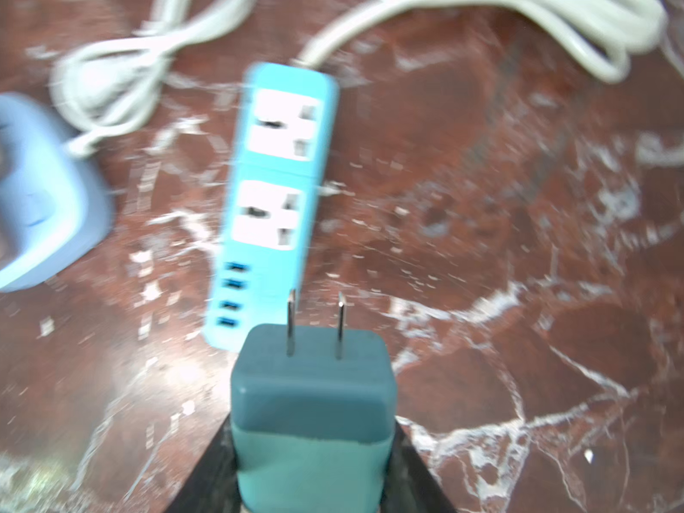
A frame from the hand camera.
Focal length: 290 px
Operator: How far into the scene is the teal power strip at x=279, y=190, counting from the camera in centimeters?
Robot: About 16.7 cm.
Operator: Please compute the straight-line distance between the spot at x=457, y=240 and the teal power strip at x=279, y=190. Use centimeters.
Robot: Best guess: 12.3 cm.
Operator: Would you say the spot at x=137, y=435 or the teal plug at x=312, y=401 is farther from the camera?
Robot: The spot at x=137, y=435 is further away.
Operator: What's the spatial distance between the spot at x=137, y=435 and the teal plug at x=312, y=401 in centimeters?
Robot: I get 21.1 cm.
Operator: How far is the spot at x=209, y=123 located from the spot at x=577, y=371 in centimeters?
Robot: The distance is about 29.5 cm.
Operator: What's the camera depth reading for the spot at x=457, y=240 in centimeters?
Robot: That's 20.8 cm.
Operator: Find the distance between the spot at x=19, y=175 and the camera. Use centimeters.
Robot: I'd estimate 15.4 cm.
